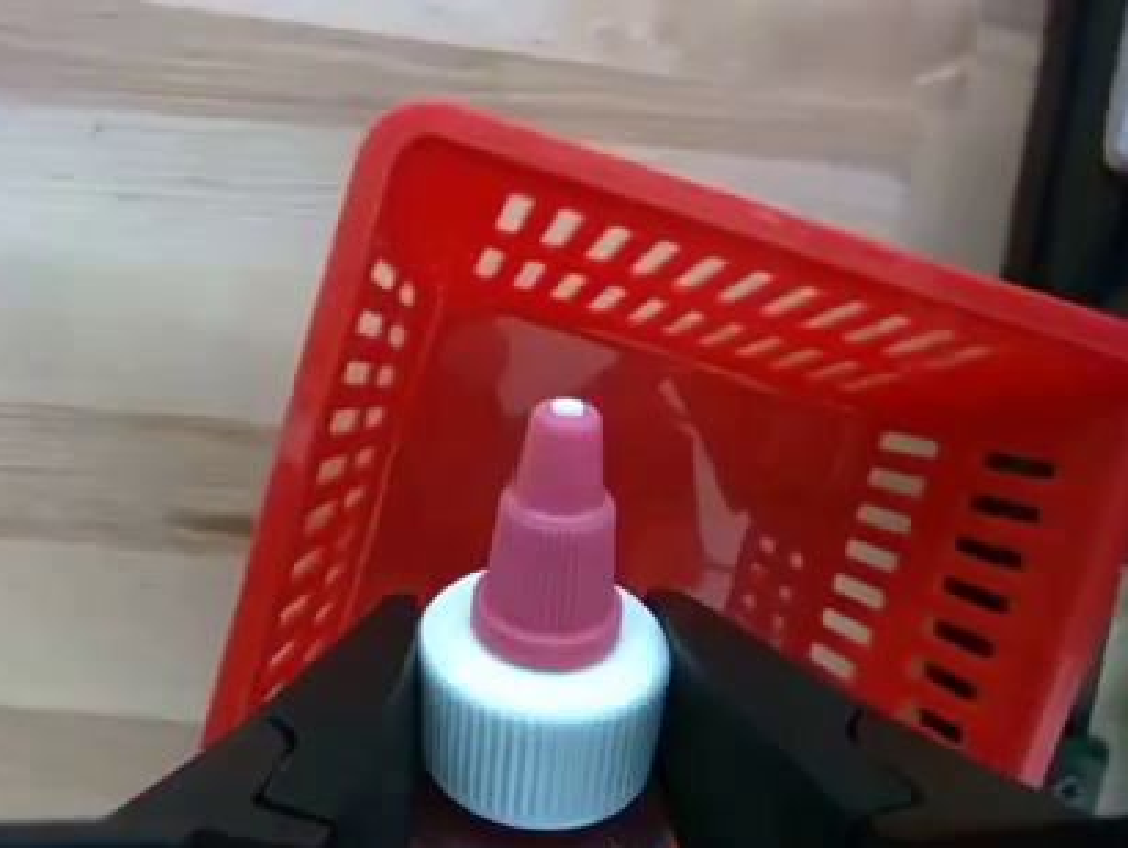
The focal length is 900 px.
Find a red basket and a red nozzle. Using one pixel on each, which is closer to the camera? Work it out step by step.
Red basket: pixel (890, 425), depth ≈ 17.1 cm
Red nozzle: pixel (546, 590), depth ≈ 9.0 cm
Depths: 9.0 < 17.1
Closer to the camera: red nozzle
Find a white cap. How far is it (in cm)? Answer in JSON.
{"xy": [540, 739], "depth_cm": 8.8}
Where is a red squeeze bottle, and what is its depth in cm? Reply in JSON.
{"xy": [540, 821], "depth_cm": 9.1}
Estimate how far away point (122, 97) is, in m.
0.16
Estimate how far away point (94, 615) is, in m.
0.17
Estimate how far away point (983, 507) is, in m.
0.15
